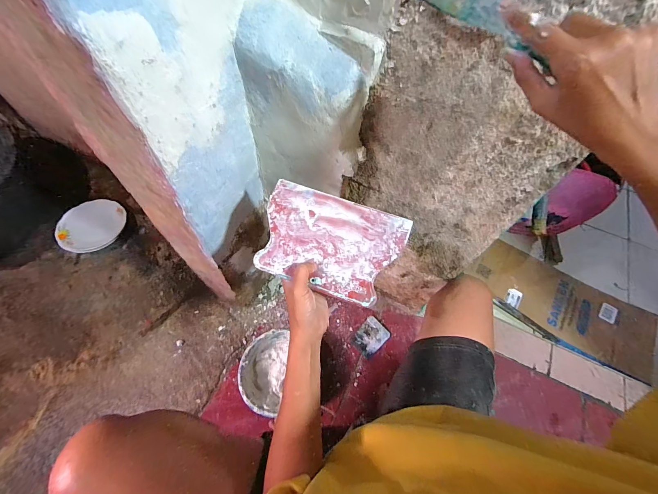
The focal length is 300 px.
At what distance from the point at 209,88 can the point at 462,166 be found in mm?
365

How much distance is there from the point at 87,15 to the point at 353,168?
0.342 meters

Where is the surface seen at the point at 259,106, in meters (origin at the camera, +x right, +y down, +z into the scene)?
(-0.107, -0.214, 0.452)

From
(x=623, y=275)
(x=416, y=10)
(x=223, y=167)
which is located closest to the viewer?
(x=416, y=10)

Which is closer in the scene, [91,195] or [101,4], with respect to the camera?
[101,4]

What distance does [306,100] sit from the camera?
0.410 m

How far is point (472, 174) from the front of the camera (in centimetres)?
44.5

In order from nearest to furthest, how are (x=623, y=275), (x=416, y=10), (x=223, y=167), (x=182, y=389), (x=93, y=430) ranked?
(x=416, y=10) < (x=93, y=430) < (x=223, y=167) < (x=182, y=389) < (x=623, y=275)

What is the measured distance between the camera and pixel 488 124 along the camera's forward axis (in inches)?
14.82

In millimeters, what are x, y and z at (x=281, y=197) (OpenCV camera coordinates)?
(-72, -74, 449)

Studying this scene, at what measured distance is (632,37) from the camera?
0.204 meters

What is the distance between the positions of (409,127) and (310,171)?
0.600 feet

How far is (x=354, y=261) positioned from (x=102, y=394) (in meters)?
0.764

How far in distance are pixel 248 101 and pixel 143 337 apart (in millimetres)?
712

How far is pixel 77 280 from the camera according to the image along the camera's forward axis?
0.924 metres

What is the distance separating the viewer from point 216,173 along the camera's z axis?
0.452 m

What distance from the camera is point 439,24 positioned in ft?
1.046

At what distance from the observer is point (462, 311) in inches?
23.96

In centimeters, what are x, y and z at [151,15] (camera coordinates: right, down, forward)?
(-16.5, -21.5, 27.4)

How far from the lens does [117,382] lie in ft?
2.468

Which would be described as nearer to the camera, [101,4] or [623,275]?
[101,4]

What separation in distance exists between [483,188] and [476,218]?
6.6cm

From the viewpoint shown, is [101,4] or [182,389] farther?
[182,389]
